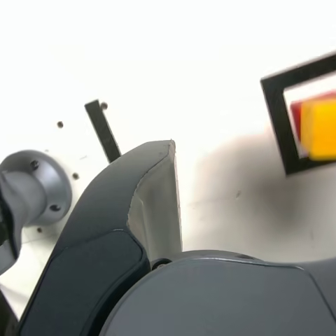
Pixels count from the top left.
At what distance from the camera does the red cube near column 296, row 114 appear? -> I'd say 10.5 in.
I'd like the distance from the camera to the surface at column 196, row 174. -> The camera is 12.3 in from the surface at column 196, row 174.
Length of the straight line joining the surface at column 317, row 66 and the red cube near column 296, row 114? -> About 1.8 in.
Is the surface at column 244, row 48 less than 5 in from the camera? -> No
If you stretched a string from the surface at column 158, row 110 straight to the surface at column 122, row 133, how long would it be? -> Looks like 2.0 in.
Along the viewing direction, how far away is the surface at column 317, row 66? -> That's 9.9 in.
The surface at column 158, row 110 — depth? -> It's roughly 11.8 in from the lens.
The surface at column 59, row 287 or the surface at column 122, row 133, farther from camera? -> It would be the surface at column 122, row 133.
